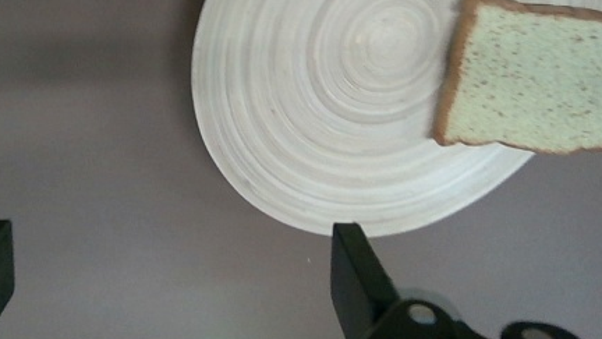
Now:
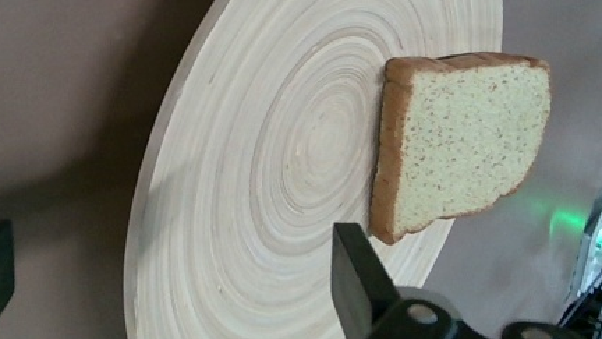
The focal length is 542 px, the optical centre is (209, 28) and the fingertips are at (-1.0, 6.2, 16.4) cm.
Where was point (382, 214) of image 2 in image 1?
[440, 120]
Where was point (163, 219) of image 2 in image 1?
[219, 55]
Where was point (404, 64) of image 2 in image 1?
out of view
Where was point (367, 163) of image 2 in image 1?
[436, 76]
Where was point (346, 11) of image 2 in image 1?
out of view
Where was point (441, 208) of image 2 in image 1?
[501, 133]
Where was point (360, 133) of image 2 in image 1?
[429, 47]
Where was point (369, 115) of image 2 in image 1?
[442, 35]
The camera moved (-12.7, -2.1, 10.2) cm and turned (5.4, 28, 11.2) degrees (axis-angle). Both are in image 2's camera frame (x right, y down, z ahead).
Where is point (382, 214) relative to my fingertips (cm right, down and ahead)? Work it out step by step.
In image 1: (440, 120)
Lens distortion: small
With the camera's turn undone = (440, 120) rotated by (-5.4, -28, -11.2) degrees = (182, 145)
Parallax in x = 182 - 382 = -200 px
Pixels from centre = 182 - 209 = -27 px
Depth = (focal length * move right - pixels from centre * move ahead) / parallax = (542 * (-12.7) - (-27) * 10.2) / (-200) = (-6883.4 - (-275.4)) / (-200) = -6608 / (-200) = 33.0 cm
Right of the camera = (x - centre x) * depth / focal length = (382 - 209) * 33.0 / 542 = 10.5 cm
Down from the camera = (y - centre y) * depth / focal length = (214 - 28) * 33.0 / 542 = 11.3 cm
From the fingertips = (right, down, depth) - fingertips = (10.5, 11.3, 33.0) - (-1.0, 6.2, 16.4) = (11.5, 5.1, 16.6) cm
Would closing now pinch that exact spot? no
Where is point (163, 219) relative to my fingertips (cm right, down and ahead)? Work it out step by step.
In image 1: (219, 55)
Lens distortion: small
With the camera's turn undone = (219, 55) rotated by (-5.4, -28, -11.2) degrees = (-54, 139)
Parallax in x = -54 - 163 = -217 px
Pixels from centre = -54 - 209 = -263 px
Depth = (focal length * move right - pixels from centre * move ahead) / parallax = (542 * (-12.7) - (-263) * 10.2) / (-217) = (-6883.4 - (-2682.6)) / (-217) = -4200.8 / (-217) = 19.4 cm
Right of the camera = (x - centre x) * depth / focal length = (163 - 209) * 19.4 / 542 = -1.6 cm
Down from the camera = (y - centre y) * depth / focal length = (219 - 28) * 19.4 / 542 = 6.8 cm
From the fingertips = (right, down, depth) - fingertips = (-1.6, 6.8, 19.4) - (-1.0, 6.2, 16.4) = (-0.6, 0.6, 3.0) cm
Would closing now pinch that exact spot? no
